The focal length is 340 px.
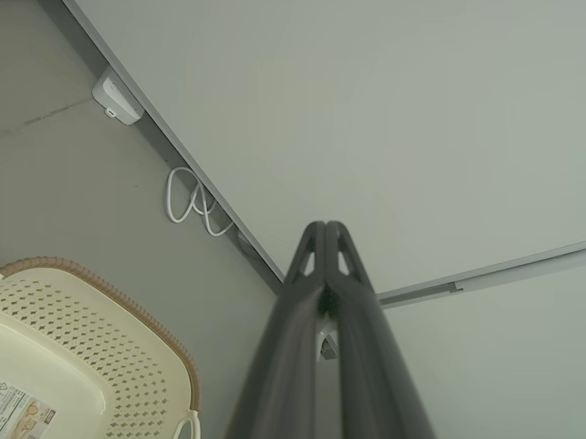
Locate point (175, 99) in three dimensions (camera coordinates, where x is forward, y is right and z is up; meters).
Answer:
(0.667, -0.225, 0.233)

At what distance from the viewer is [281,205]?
30.51 inches

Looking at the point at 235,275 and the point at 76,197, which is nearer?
the point at 76,197

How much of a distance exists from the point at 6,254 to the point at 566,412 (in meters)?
1.609

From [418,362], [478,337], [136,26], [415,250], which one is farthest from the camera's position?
[418,362]

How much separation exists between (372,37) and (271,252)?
552 mm

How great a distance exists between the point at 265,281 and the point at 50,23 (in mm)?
732

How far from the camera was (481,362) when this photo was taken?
99.4 cm

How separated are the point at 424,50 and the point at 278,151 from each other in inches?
13.07

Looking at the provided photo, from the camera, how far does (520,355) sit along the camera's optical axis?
3.079 ft

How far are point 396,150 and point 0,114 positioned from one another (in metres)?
0.645

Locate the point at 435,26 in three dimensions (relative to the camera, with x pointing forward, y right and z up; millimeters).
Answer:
(501, 230, 313)

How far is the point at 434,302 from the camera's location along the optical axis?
88.0 cm

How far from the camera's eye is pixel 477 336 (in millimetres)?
927

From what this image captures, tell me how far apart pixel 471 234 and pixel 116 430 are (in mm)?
739

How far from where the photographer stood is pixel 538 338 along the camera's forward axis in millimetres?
881

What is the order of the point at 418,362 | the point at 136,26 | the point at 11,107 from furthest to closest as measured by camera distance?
the point at 418,362 > the point at 136,26 > the point at 11,107

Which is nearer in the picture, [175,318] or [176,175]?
[175,318]

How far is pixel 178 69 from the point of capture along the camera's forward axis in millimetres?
629

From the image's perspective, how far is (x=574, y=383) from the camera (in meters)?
0.968

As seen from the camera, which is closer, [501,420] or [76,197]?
[76,197]

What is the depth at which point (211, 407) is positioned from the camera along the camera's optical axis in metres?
0.679

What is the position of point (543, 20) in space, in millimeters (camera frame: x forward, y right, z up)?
(461, 395, 318)
